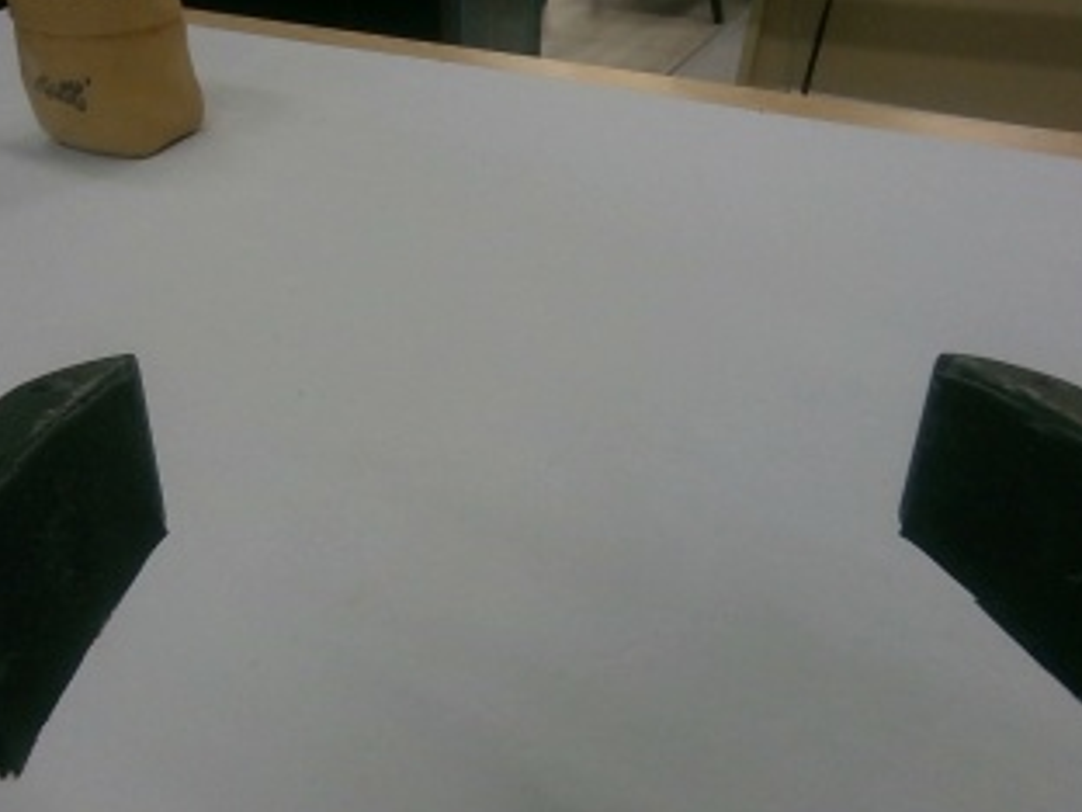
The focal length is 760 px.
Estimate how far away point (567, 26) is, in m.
3.106
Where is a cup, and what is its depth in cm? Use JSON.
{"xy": [105, 78], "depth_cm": 35.2}
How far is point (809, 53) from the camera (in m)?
1.392
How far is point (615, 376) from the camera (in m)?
0.240
